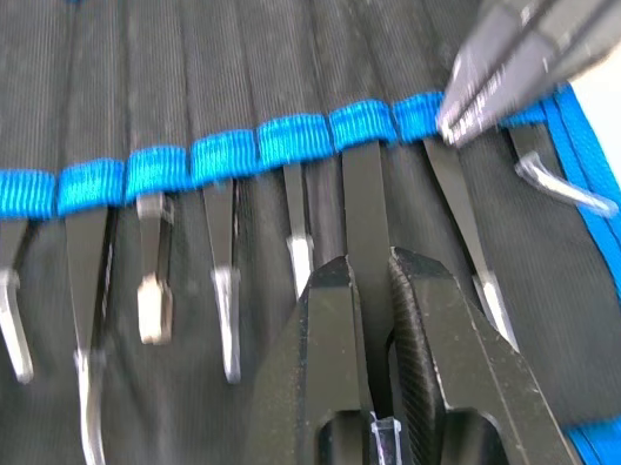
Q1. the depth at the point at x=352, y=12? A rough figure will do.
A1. about 134 millimeters

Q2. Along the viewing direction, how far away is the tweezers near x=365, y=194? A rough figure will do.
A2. about 109 millimeters

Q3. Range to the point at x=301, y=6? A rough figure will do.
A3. about 134 millimeters

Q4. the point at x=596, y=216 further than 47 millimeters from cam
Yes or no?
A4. yes

